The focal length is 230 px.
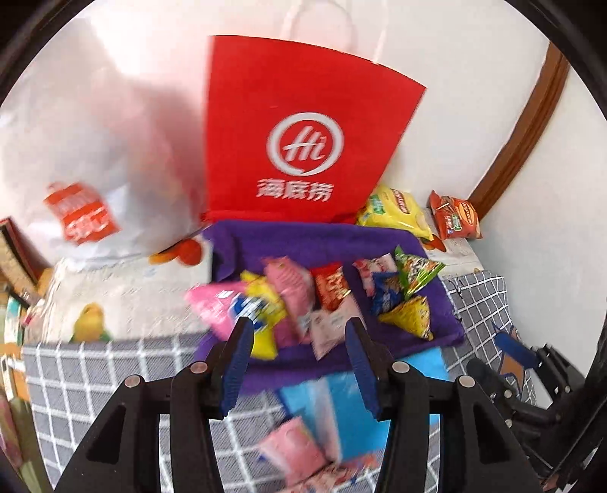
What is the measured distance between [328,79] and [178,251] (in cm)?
28.5

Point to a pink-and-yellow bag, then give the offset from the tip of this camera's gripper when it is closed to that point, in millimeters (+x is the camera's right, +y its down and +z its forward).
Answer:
(243, 309), offset (-49, 6, 68)

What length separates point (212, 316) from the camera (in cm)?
19.5

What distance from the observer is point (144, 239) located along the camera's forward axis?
0.799ft

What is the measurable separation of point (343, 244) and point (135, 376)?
13.03 inches

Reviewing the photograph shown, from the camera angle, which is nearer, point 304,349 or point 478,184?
point 304,349

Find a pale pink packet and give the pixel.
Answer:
(331, 330)

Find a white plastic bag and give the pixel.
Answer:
[95, 171]

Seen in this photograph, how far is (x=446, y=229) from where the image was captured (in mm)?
459

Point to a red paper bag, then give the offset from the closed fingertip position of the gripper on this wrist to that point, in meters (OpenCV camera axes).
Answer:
(304, 140), offset (0.006, -0.170, 0.102)

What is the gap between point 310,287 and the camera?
0.247m

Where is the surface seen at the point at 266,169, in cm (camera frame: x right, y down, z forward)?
(-3.8, -11.0, 25.7)

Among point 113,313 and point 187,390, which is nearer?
point 187,390

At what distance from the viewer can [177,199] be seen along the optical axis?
0.850 feet

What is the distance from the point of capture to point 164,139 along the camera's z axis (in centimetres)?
22.9

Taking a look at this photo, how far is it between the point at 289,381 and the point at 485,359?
35.8 centimetres

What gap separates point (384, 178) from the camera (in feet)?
1.444

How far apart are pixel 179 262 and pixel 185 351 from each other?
0.412 ft

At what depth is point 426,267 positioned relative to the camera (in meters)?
0.289

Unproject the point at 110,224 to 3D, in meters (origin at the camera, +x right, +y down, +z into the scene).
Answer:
(-0.211, -0.043, 0.195)

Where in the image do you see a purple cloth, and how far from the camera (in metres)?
(314, 243), 0.347 metres

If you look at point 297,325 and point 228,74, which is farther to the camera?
point 297,325
